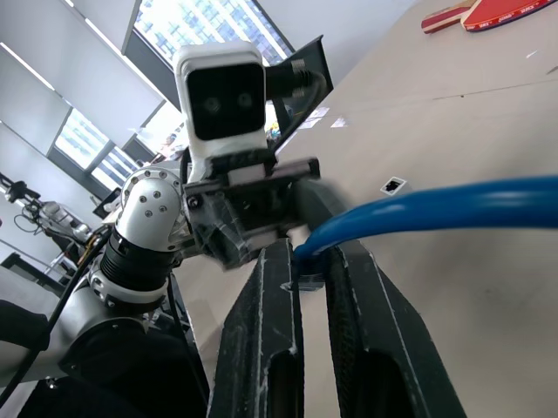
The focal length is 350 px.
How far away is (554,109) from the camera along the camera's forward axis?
0.817 ft

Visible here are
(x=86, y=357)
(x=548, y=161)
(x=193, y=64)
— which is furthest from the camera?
(x=86, y=357)

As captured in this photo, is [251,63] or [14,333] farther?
[14,333]

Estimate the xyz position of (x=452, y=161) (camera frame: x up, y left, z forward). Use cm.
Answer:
(4.0, -15.0, 28.8)

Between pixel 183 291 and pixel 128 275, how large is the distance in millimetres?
197

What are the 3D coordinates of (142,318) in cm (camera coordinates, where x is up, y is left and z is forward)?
(-9.7, 11.6, 30.3)

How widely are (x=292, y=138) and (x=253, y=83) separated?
47.6 cm

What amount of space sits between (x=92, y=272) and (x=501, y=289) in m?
0.286

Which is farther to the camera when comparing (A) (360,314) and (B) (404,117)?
(B) (404,117)

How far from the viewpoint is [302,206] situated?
0.174 m

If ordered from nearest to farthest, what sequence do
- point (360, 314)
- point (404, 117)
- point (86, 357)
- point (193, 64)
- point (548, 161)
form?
point (360, 314)
point (193, 64)
point (548, 161)
point (86, 357)
point (404, 117)

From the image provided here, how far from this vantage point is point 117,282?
27.3cm

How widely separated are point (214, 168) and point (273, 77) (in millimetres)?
59

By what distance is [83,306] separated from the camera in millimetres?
280

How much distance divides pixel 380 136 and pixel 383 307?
378 mm

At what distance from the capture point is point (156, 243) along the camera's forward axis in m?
0.267

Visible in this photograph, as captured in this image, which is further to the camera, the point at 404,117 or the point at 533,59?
the point at 404,117

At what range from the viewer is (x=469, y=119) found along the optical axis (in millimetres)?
311

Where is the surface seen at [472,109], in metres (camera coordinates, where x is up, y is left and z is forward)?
(0.094, -0.185, 0.319)

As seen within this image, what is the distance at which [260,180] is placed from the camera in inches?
7.23

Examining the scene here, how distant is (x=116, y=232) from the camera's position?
0.269m

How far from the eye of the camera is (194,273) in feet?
1.564

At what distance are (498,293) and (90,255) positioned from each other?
0.942ft
